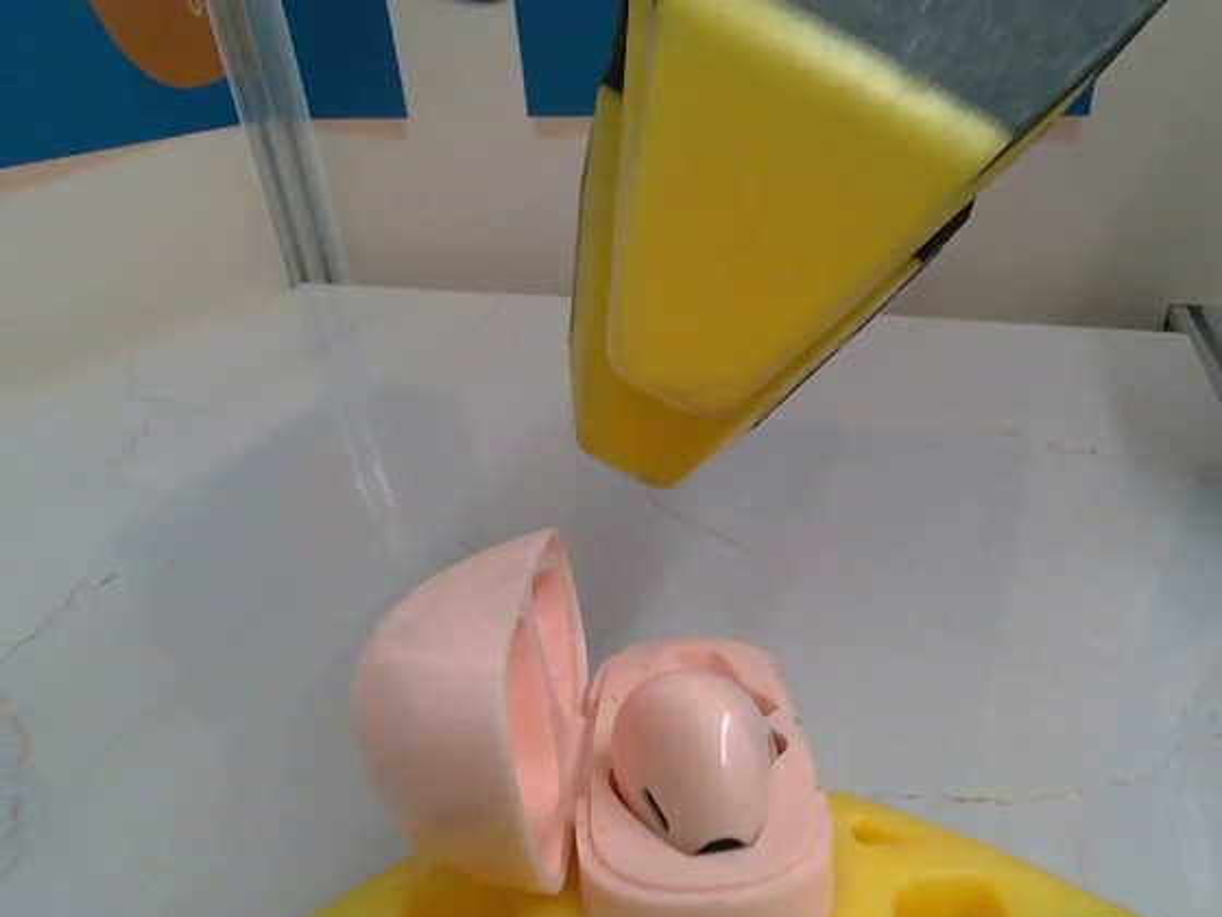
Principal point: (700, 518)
Prompt: Estimate the offset from the camera to the lid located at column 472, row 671 in cm, expressed along x right, y up, z backward.
Response: (-1.7, -1.1, -6.4)

Prompt: Estimate where the tiny pale pink stemmed earbud is relative to the camera in 3D, returning x, y, z in cm with axes x right, y up, z backward.
Response: (-0.1, -1.7, -6.6)

